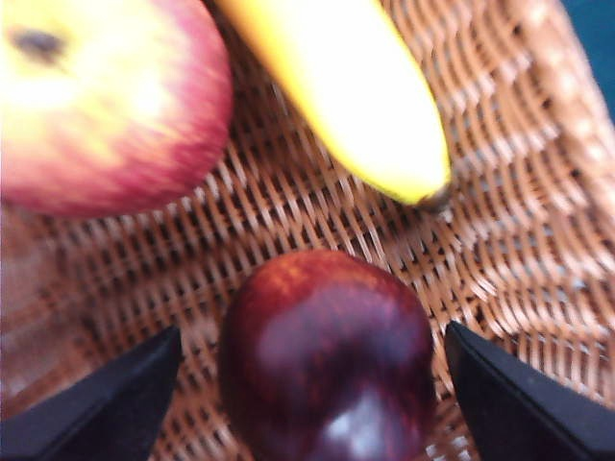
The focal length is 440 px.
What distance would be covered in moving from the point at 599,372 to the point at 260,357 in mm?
102

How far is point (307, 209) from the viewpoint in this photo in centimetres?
16.1

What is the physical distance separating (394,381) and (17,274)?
118 millimetres

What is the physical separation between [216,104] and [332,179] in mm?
63

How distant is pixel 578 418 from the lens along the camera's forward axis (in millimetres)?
75

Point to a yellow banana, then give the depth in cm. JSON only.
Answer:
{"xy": [347, 96], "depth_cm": 12.1}

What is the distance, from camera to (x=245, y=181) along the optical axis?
0.159 m

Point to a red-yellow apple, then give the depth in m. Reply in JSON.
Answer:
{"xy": [106, 107], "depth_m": 0.091}

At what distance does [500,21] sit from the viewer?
119mm

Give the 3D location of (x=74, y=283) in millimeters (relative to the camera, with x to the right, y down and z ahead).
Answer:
(-82, 18, 150)

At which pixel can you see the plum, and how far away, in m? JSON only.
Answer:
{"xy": [327, 355], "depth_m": 0.101}

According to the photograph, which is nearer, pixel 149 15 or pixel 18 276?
pixel 149 15

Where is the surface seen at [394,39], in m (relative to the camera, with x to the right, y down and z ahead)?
(0.023, -0.055, 0.125)

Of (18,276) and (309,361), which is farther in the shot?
(18,276)

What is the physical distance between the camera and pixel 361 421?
3.91 inches

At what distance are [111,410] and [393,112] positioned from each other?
3.88 inches

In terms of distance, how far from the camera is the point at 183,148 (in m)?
0.105

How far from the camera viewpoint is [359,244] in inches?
6.43

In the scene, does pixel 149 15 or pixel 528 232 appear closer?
pixel 149 15

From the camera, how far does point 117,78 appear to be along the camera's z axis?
0.299 ft
